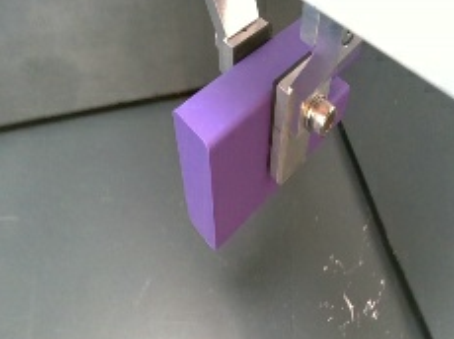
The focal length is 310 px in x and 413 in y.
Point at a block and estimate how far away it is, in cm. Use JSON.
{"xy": [224, 131], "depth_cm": 11.6}
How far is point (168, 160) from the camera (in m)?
0.257
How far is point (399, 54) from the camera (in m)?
0.066
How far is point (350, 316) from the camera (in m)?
0.207
